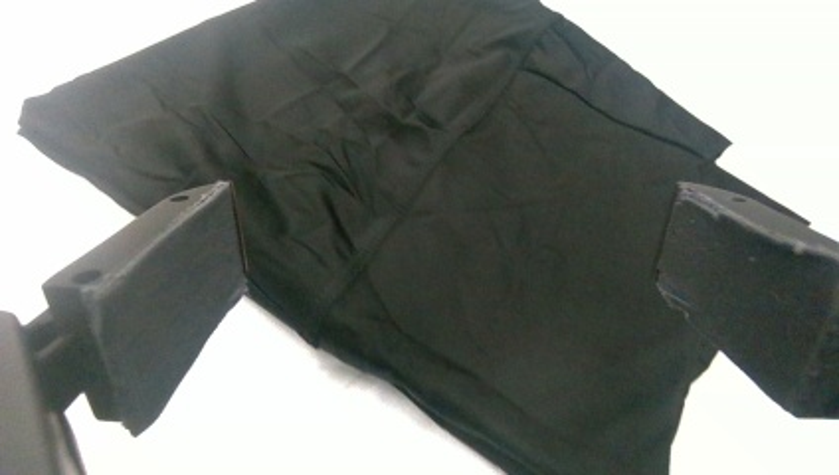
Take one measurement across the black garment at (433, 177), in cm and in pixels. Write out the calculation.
Real span ≈ 27.1 cm
Edges: (199, 26), (710, 357)
Span in the image = sqrt((710 - 199)^2 + (357 - 26)^2) = 609 px
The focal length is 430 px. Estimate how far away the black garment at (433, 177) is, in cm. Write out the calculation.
Depth = focal length * real span / span in the image = 430 * 27.1 / 609 = 19.1 cm
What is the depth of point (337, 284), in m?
0.15
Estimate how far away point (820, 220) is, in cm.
20.6
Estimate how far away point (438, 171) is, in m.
0.18
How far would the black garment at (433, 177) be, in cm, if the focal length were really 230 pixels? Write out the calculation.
Depth = focal length * real span / span in the image = 230 * 27.1 / 609 = 10.2 cm
